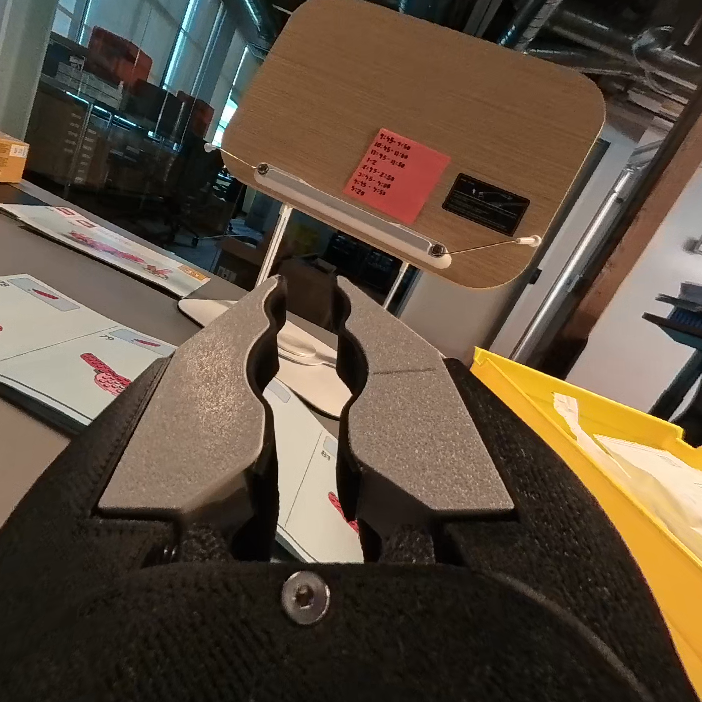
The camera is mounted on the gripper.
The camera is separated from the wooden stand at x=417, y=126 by 395 millimeters.
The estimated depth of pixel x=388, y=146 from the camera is 396 millimeters.
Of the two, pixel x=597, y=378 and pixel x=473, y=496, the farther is pixel x=597, y=378.
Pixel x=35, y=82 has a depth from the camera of 2606 millimeters.
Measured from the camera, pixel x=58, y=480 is 66 millimeters away.
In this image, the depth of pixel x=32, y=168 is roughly 2972 millimeters.
